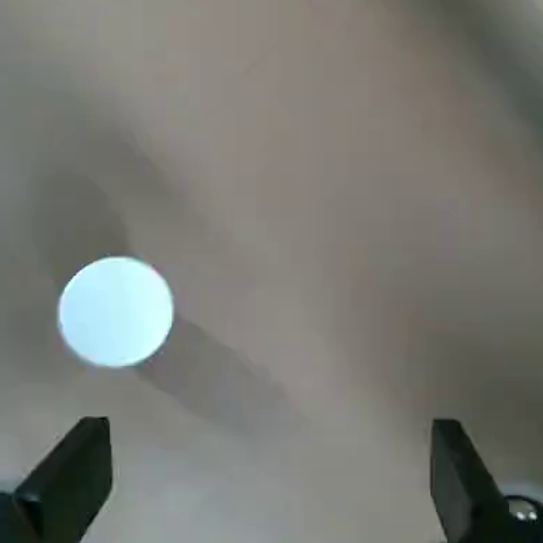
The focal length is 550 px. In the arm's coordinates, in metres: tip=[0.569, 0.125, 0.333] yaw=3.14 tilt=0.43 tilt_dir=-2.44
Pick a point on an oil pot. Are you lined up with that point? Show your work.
Oil pot: at (116, 314)
Spot straight below the gripper: (172, 363)
Gap right in the image ~ -0.046 m
Gap up in the image ~ 0.036 m
Image right, in the arm's axes = (cos(yaw), sin(yaw)) = (cos(3.14), sin(3.14)) = (-1.000, 0.002)
Image up, in the arm's axes = (-sin(yaw), cos(yaw)) = (-0.002, -1.000)
Move = gap right * image right + gap up * image up = -0.046 * (-1.000, 0.002) + 0.036 * (-0.002, -1.000) = (0.046, -0.036) m
Target = tip + move = (0.569, 0.125) + (0.046, -0.036) = (0.615, 0.089) m
Length of the move = sqrt(0.046**2 + (-0.036)**2) = 0.058 m
Lined up (within 0.02 m)? 0.058 >= 0.02, so no
